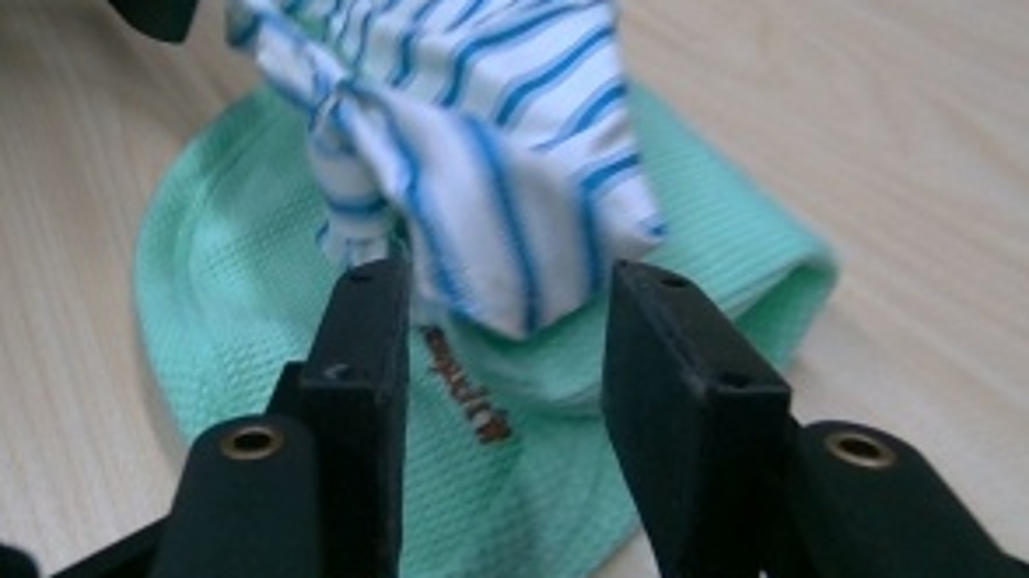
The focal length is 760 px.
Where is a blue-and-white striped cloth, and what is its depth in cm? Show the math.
Location: (453, 78)
Edges: (310, 157), (624, 86)
Apparent size = √((624 − 310)² + (157 − 86)²) = 322 px
Real size ≈ 6.1 cm
Distance from the camera = focal length × real size ÷ apparent size = 760 × 6.1 ÷ 322 = 14.4 cm
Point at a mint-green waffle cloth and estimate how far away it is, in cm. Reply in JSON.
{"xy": [519, 509], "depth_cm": 14.5}
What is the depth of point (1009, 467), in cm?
14.4
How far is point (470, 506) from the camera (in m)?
0.15
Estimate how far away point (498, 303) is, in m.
0.13
